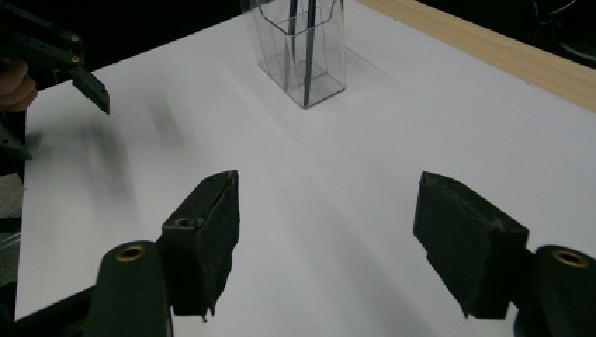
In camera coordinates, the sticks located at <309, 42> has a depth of 0.29 meters.
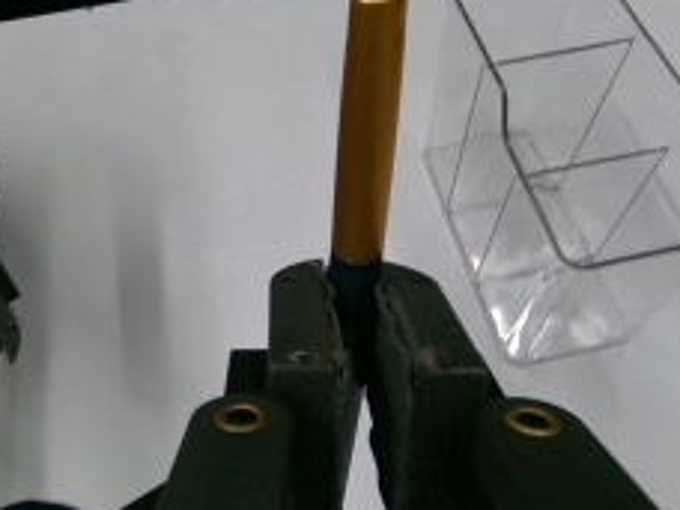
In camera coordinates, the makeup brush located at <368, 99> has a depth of 0.08 meters.
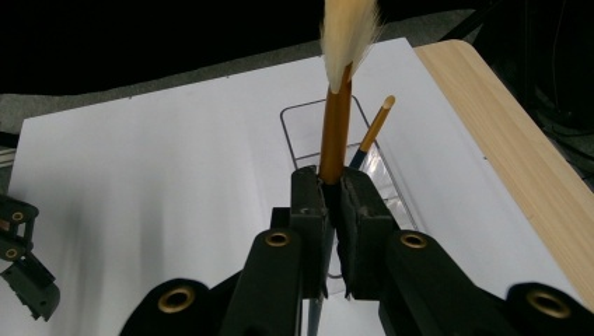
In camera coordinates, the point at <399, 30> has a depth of 1.41 meters.
